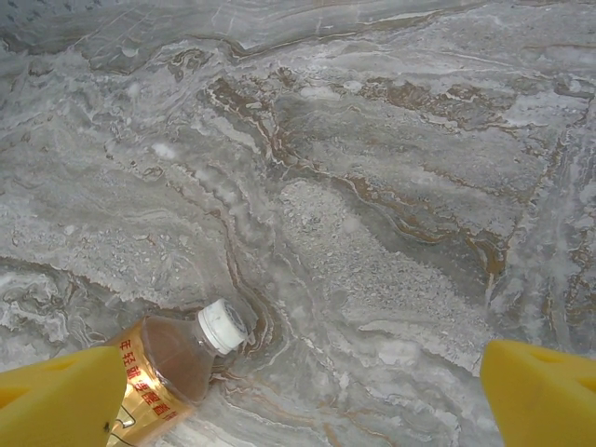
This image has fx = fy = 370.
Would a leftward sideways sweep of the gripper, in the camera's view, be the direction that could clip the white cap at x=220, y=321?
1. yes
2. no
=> 1
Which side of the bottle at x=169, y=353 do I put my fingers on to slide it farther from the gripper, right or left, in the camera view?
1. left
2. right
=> 2
